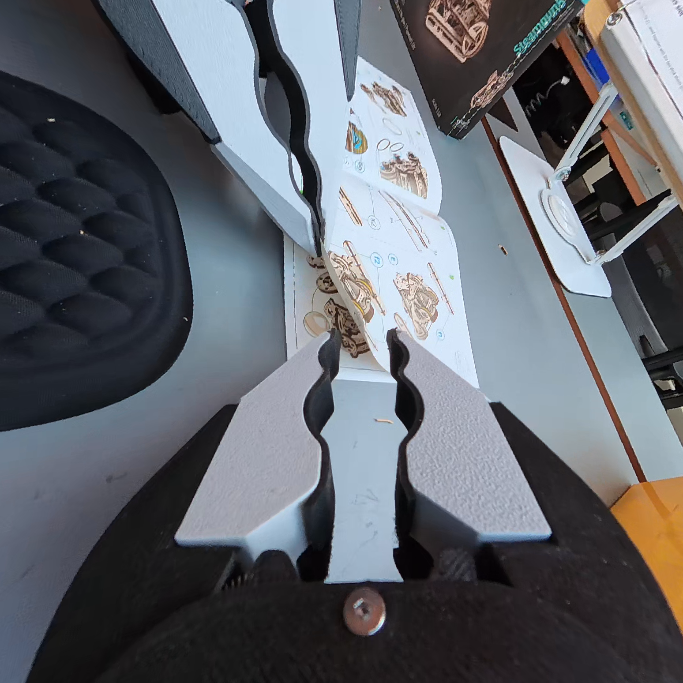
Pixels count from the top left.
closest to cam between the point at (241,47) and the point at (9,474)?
The point at (9,474).
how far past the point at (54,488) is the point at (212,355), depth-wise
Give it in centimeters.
4.1 centimetres.
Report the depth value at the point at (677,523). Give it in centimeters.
19.4 centimetres.
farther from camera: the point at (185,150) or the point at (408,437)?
The point at (185,150).
